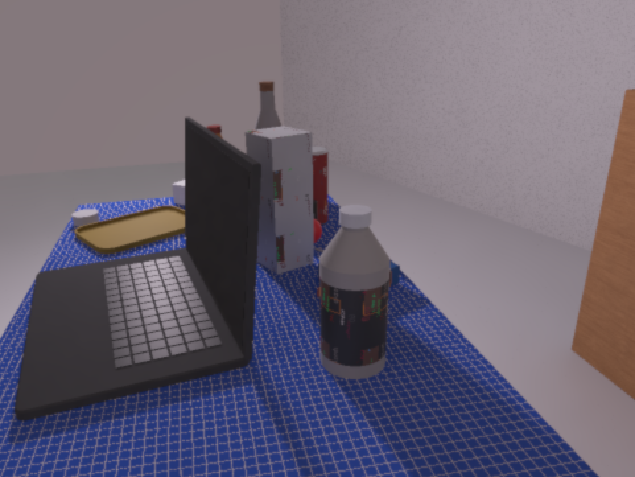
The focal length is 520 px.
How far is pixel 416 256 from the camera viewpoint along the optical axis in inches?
115.35

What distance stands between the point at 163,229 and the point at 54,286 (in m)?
0.257

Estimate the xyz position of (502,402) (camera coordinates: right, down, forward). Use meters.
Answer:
(0.169, 0.151, 0.486)

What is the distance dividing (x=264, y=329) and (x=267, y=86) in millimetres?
596

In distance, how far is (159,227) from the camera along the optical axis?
36.27 inches

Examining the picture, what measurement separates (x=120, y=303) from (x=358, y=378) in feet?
1.044

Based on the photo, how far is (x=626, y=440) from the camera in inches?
64.03

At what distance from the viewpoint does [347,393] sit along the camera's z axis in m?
0.496

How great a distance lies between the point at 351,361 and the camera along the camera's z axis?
0.509 meters

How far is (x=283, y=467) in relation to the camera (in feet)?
1.343

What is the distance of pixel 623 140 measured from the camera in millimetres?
1747

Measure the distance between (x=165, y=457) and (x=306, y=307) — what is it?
278mm

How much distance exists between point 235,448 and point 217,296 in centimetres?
23.0

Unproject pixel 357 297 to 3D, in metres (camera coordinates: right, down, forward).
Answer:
(0.036, 0.055, 0.483)

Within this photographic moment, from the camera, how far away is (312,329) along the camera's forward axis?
0.603 m

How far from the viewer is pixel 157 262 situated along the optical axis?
75.4cm

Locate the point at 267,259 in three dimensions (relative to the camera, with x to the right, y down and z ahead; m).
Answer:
(-0.075, 0.031, 0.757)

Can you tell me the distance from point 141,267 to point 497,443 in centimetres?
52.1

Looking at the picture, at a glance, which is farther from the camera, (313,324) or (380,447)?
(313,324)
